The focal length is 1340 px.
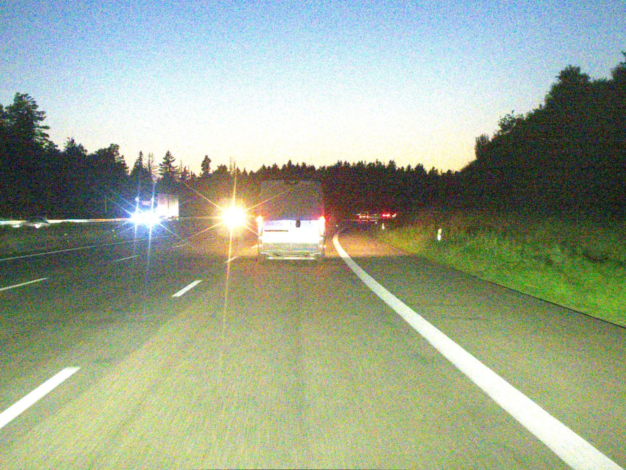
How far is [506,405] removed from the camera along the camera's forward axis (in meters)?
11.0

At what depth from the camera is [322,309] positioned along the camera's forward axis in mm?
21793

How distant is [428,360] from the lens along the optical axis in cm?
1433

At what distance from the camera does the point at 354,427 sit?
985cm

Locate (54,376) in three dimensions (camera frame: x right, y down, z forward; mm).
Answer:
(-2405, 1305, 12432)

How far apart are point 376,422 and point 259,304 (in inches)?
511

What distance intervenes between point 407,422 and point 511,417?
0.85m

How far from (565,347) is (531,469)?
7.96 metres

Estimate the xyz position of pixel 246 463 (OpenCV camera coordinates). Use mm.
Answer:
(-414, 1410, 8320)

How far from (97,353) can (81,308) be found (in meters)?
6.73

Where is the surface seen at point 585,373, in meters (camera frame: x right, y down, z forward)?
(2.71, 1.36, 13.36)

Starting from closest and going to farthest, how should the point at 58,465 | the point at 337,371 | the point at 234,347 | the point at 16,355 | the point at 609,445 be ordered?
the point at 58,465
the point at 609,445
the point at 337,371
the point at 16,355
the point at 234,347

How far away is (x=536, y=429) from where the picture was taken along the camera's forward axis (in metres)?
9.79

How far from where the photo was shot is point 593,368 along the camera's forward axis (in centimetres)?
1380

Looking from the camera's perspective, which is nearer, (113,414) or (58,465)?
(58,465)

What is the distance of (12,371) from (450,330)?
7259mm

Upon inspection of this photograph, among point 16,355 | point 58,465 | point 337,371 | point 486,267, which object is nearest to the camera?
point 58,465

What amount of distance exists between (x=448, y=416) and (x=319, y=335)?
6789mm

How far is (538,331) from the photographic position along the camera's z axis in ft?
59.3

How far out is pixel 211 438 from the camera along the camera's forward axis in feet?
30.2

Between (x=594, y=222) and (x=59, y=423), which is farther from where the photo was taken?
(x=594, y=222)

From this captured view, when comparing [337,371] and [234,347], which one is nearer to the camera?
[337,371]

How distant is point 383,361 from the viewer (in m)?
14.2
